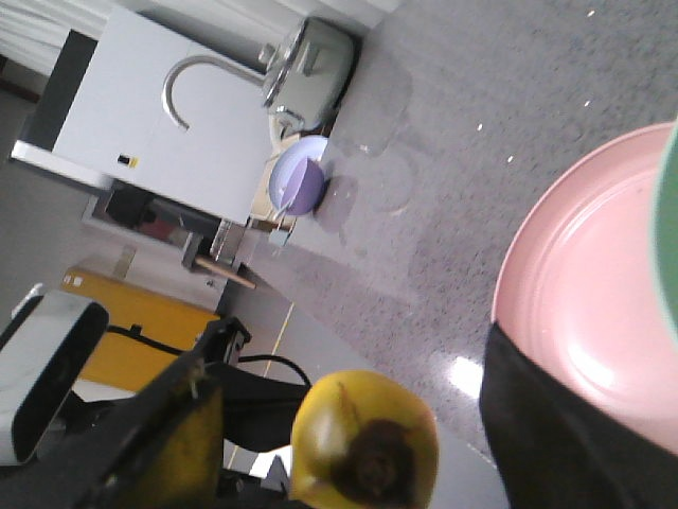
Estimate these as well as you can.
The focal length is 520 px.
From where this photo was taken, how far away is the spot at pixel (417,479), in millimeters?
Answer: That's 118 millimeters.
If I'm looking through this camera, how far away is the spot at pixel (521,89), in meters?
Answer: I'd say 0.516 meters.
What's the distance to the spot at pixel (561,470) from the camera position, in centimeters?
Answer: 7.8 centimeters, roughly.
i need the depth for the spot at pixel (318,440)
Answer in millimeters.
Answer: Close to 123 millimeters.
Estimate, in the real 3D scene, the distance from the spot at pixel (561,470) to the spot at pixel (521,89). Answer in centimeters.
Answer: I'd say 49.8 centimeters.
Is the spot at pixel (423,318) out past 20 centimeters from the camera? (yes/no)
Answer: yes
